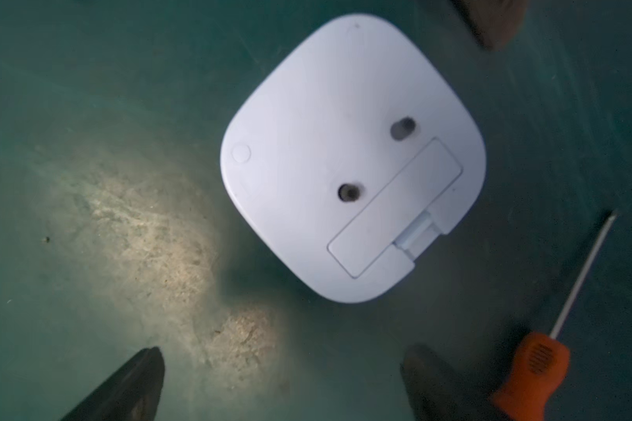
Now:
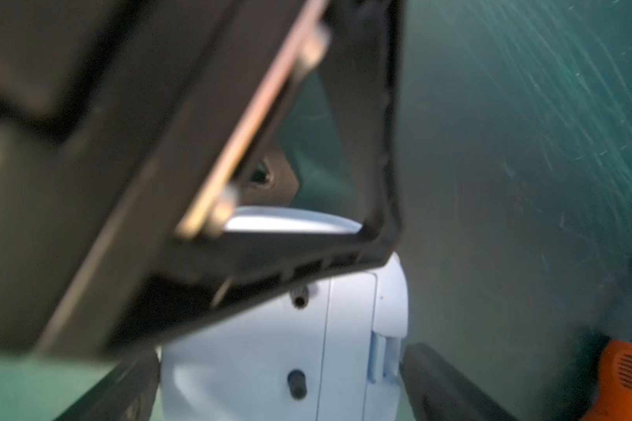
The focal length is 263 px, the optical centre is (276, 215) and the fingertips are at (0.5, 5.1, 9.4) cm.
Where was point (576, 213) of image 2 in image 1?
[524, 209]
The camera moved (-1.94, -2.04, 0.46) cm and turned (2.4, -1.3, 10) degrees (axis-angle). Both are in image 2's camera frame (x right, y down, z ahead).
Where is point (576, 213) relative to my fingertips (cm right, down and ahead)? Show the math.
Same point in image 1: (524, 209)
Lens distortion: small
Without the rotation = (524, 209) rotated by (-2.4, 1.3, -10) degrees = (531, 176)
Shift in x = 531 - 576 = -45 px
Pixels from centre = 531 - 276 = 255 px
Depth = (focal length * move right - pixels from centre * move ahead) / shift = (263 * (-1.94) - 255 * 0.46) / (-45) = (-510.22 - 117.3) / (-45) = -627.52 / (-45) = 13.9 cm
Right of the camera = (x - centre x) * depth / focal length = (576 - 276) * 13.9 / 263 = 15.9 cm
Down from the camera = (y - centre y) * depth / focal length = (213 - 215) * 13.9 / 263 = -0.1 cm
From the fingertips = (right, down, depth) - fingertips = (15.9, -0.1, 13.9) - (0.5, 5.1, 9.4) = (15.4, -5.2, 4.5) cm
Is that point where the fingertips would close? no
